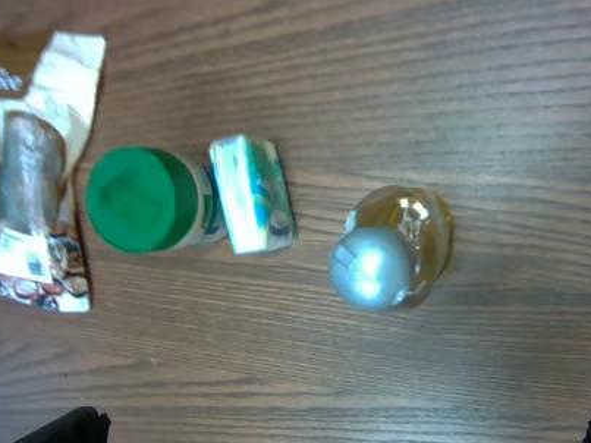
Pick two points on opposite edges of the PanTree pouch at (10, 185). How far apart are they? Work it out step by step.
Real size ≈ 21.2 cm
Edge pixels: (4, 294), (20, 37)
Apparent size = sqrt((20 - 4)^2 + (294 - 37)^2) = 257 px
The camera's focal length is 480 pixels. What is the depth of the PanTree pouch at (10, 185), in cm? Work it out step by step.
Distance = focal length * real size / apparent size = 480 * 21.2 / 257 = 39.6 cm
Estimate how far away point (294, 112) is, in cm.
34.3
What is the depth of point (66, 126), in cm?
37.2
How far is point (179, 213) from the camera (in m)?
0.288
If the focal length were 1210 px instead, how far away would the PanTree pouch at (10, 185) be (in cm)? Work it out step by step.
Distance = focal length * real size / apparent size = 1210 * 21.2 / 257 = 99.8 cm
